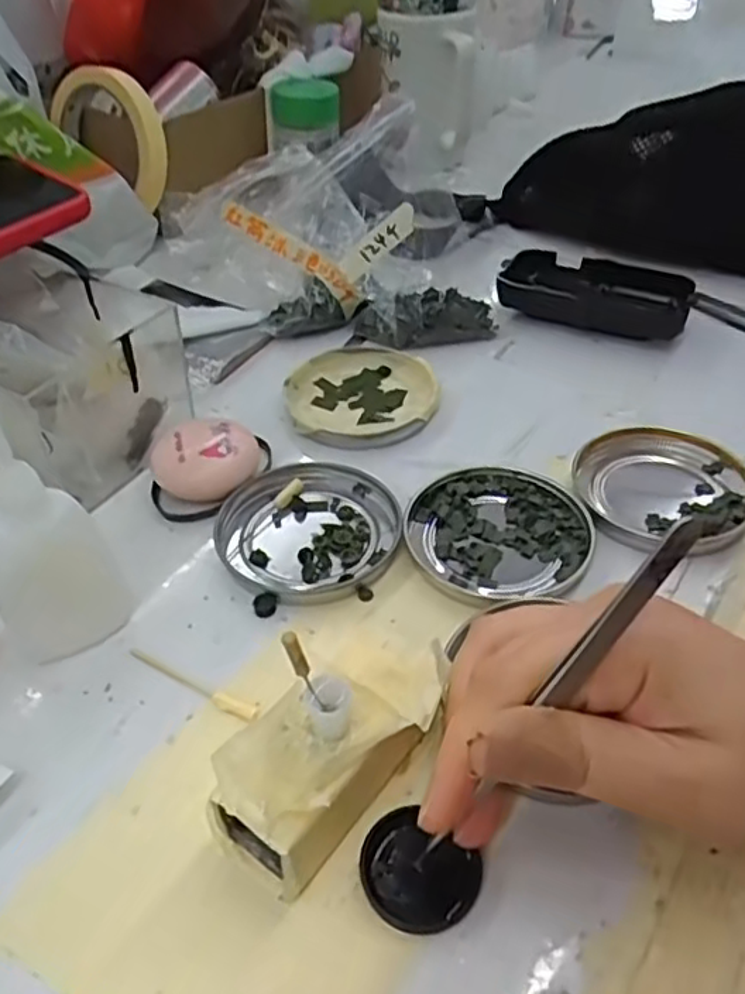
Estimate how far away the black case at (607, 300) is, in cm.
47.8
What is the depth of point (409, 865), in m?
0.236
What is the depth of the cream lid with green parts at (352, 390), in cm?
42.0
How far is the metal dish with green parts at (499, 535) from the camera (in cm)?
34.5
